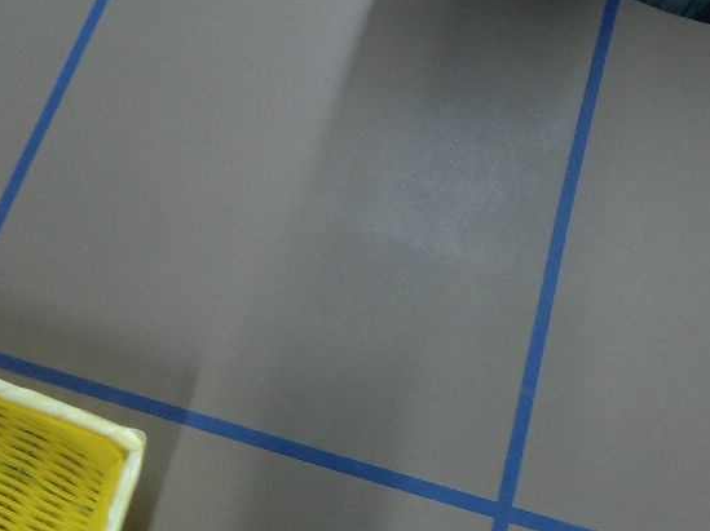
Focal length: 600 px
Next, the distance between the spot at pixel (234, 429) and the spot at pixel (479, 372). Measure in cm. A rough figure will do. 17 cm
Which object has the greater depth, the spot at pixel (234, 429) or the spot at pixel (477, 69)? the spot at pixel (477, 69)
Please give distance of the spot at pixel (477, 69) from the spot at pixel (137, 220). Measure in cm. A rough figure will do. 28 cm
